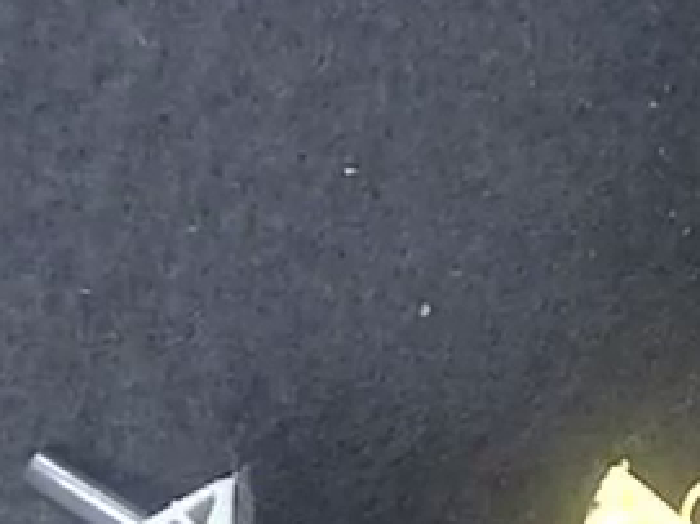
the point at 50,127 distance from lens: 13.0 cm.
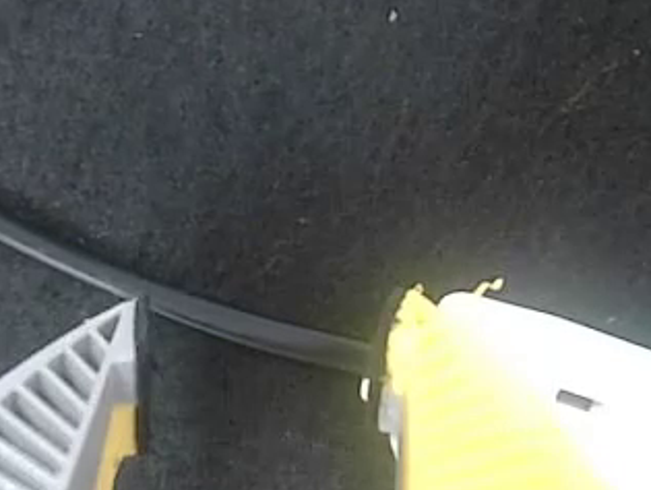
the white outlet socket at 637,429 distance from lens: 12.9 cm.
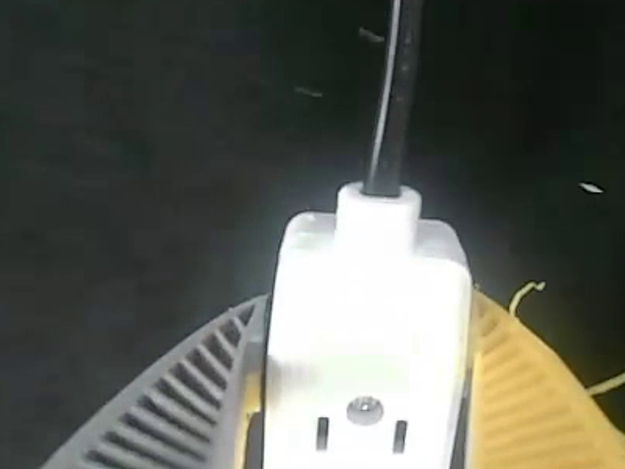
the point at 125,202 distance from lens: 15.9 cm.
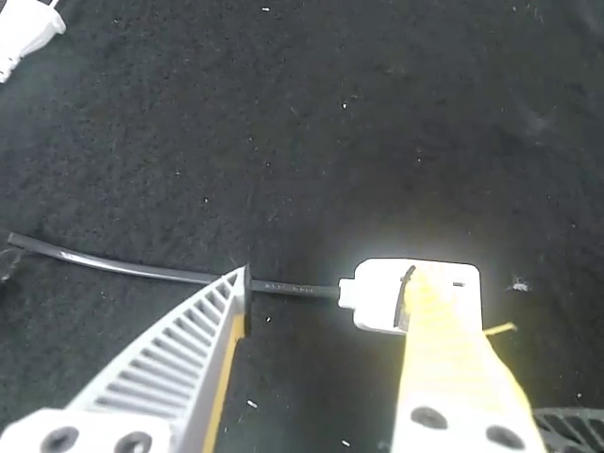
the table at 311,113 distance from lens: 20.9 cm.
